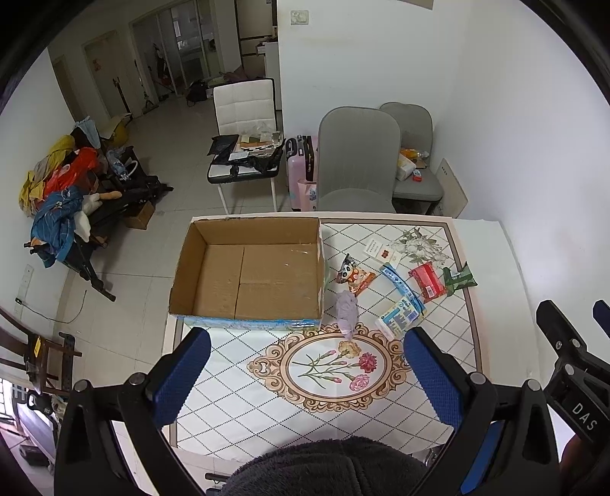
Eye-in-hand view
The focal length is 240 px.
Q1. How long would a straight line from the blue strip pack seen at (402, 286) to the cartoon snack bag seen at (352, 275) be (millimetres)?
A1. about 136 millimetres

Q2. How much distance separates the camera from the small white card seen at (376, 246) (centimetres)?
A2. about 66 centimetres

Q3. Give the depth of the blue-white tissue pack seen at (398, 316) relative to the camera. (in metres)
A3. about 0.51 metres

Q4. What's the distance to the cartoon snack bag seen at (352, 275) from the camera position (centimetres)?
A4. about 60 centimetres

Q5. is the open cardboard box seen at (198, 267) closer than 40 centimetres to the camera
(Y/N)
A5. N

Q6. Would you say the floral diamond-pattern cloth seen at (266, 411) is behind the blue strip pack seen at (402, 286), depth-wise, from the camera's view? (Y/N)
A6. N

